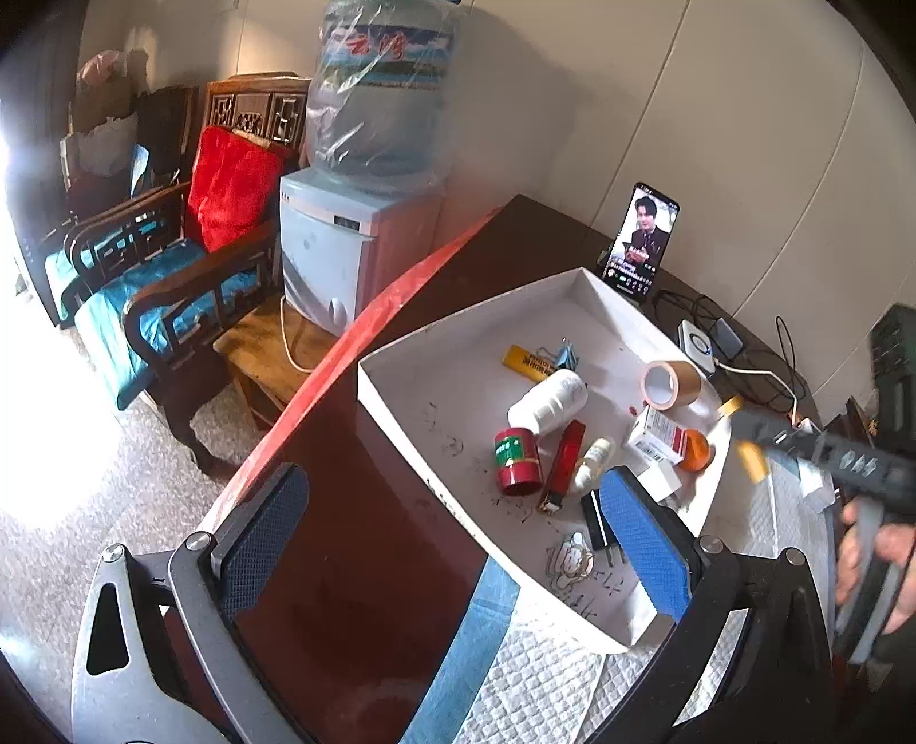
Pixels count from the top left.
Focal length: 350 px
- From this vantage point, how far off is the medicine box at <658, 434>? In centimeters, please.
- 26 cm
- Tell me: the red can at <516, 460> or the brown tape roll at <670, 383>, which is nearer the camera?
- the red can
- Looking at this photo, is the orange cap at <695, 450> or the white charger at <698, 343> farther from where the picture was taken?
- the white charger
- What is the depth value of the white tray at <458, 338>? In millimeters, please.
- 291 mm
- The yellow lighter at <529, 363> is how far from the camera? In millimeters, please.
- 300 mm
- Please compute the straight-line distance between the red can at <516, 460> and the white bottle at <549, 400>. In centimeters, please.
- 5 cm
